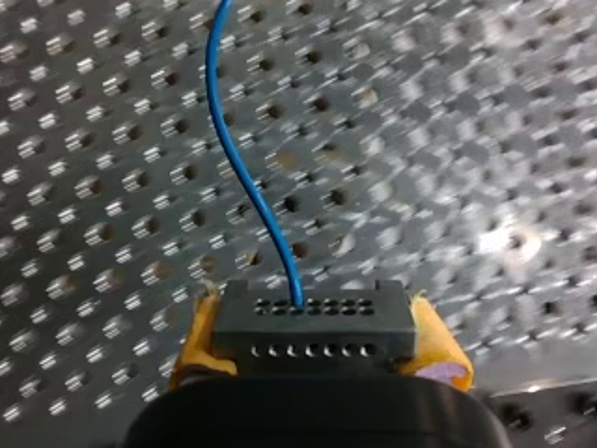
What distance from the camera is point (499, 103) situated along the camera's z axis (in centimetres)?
23.2

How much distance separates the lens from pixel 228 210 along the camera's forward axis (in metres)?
0.235

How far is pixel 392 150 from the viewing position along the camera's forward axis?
23.3 centimetres

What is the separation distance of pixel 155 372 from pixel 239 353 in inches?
5.37

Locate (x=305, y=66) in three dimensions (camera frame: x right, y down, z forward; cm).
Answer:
(0.3, -6.5, 23.3)

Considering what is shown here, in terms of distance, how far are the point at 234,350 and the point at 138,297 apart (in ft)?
0.440

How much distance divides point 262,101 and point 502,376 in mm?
152

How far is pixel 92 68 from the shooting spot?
237 mm

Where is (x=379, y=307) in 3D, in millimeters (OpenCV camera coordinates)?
(17, 18, 119)

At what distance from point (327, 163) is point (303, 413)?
16.6 cm

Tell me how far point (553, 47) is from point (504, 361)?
0.130 meters

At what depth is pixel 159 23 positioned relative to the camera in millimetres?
234

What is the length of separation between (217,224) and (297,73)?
0.071 meters

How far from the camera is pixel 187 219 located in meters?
0.236

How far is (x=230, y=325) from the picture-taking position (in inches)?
4.49

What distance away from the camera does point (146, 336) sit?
23.6 cm

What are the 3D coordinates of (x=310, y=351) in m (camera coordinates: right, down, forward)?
(0.002, 0.026, 0.113)

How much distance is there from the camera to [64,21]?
23.5 cm
